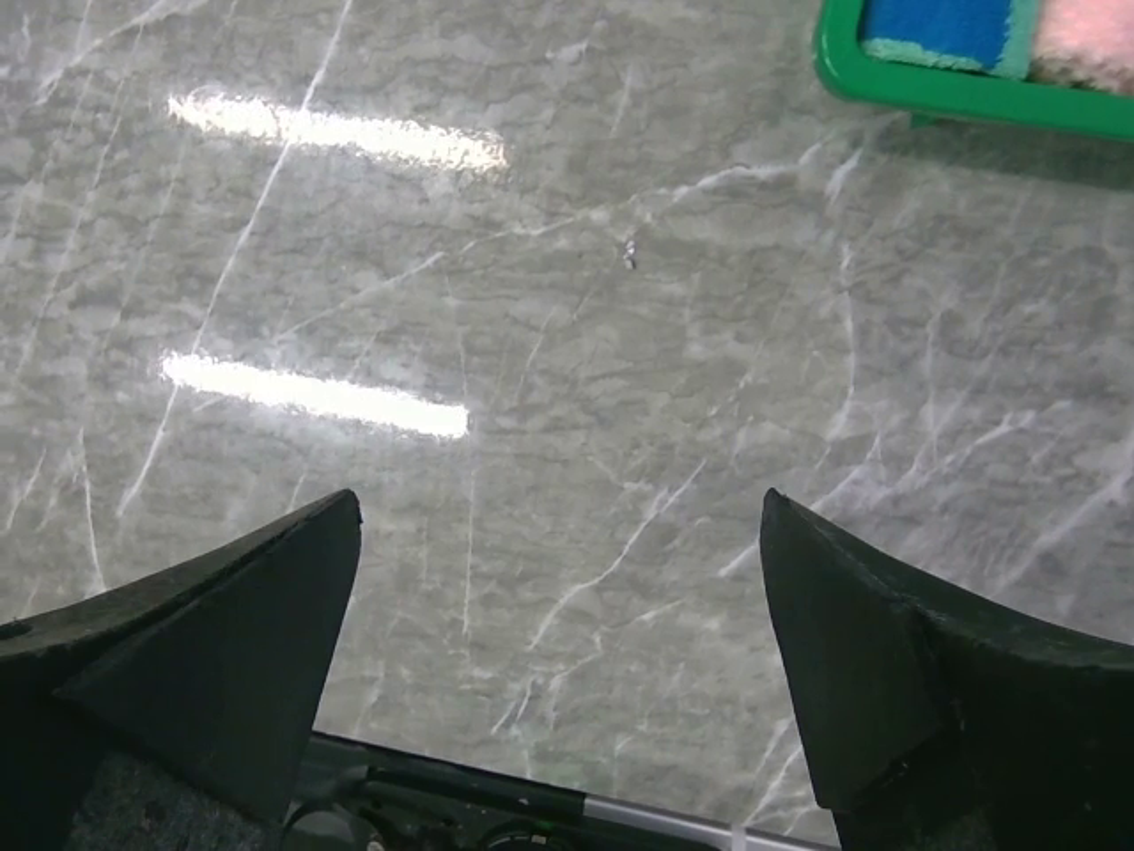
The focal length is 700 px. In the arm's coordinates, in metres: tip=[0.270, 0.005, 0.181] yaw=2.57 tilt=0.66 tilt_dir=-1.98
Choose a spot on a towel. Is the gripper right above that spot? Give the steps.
Towel: pixel (982, 36)
Going straight down, the gripper lands at: (619, 379)
Gap right in the image ~ 0.118 m
Gap up in the image ~ 0.122 m
Image right, in the arm's axes = (cos(yaw), sin(yaw)) = (cos(2.57), sin(2.57)) = (-0.841, 0.541)
Image up, in the arm's axes = (-sin(yaw), cos(yaw)) = (-0.541, -0.841)
Move = gap right * image right + gap up * image up = 0.118 * (-0.841, 0.541) + 0.122 * (-0.541, -0.841) = (-0.165, -0.039) m
Target = tip + move = (0.270, 0.005) + (-0.165, -0.039) = (0.105, -0.034) m
Length of the move = sqrt((-0.165)**2 + (-0.039)**2) = 0.170 m
Lined up (within 0.02 m)? 0.170 >= 0.02, so no
